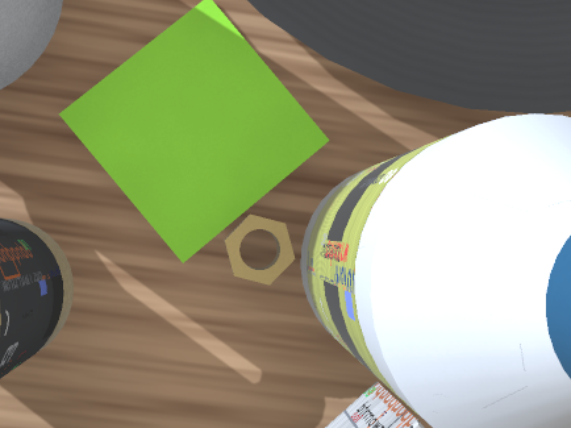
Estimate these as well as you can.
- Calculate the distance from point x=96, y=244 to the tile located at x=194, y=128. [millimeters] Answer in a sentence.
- Taking depth into account, point x=96, y=244 and the tile located at x=194, y=128 are 47 millimetres apart.
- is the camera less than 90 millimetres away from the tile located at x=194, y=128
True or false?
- False
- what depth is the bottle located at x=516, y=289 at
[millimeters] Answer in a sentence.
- The depth of the bottle located at x=516, y=289 is 102 millimetres.
